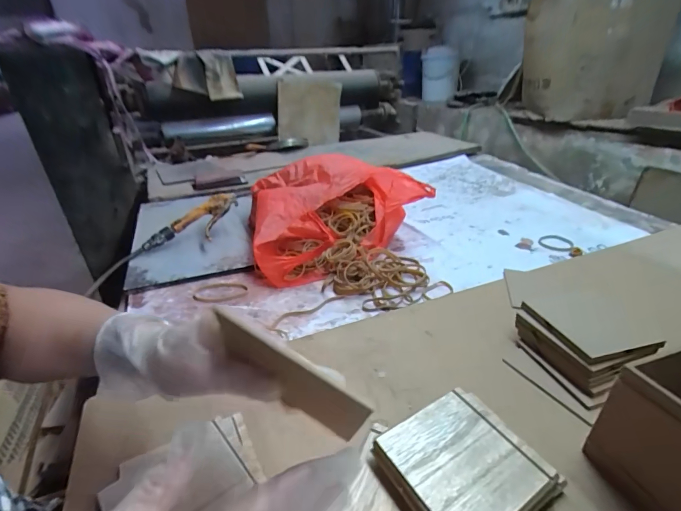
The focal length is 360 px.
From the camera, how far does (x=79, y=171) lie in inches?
40.97

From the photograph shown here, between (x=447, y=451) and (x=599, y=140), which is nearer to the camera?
(x=447, y=451)

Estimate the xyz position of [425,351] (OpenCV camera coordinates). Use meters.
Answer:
(0.107, 0.121, 0.447)

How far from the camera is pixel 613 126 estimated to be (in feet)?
5.12

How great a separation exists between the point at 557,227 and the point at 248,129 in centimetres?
109.6

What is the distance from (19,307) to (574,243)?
847 mm

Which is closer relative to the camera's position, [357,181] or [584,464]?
[584,464]

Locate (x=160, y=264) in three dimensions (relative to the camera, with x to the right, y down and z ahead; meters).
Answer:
(-0.313, 0.016, 0.619)

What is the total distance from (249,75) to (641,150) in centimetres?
164.8

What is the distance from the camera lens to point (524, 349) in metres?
0.45

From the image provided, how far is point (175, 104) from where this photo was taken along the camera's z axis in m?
1.21

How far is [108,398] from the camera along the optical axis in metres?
0.38

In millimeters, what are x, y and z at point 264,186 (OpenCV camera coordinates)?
(-158, -143, 735)

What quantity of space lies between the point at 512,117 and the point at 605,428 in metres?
2.15

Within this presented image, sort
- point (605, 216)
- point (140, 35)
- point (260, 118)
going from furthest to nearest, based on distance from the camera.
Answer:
point (140, 35), point (260, 118), point (605, 216)

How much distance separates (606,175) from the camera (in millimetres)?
1676

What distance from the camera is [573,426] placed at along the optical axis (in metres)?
0.36

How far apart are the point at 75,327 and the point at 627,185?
1999mm

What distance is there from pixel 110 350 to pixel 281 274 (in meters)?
0.31

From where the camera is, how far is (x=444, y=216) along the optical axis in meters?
0.83

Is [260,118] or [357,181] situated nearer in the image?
[357,181]

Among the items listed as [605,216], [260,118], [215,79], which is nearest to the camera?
[605,216]

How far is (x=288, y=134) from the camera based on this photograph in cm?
135.9
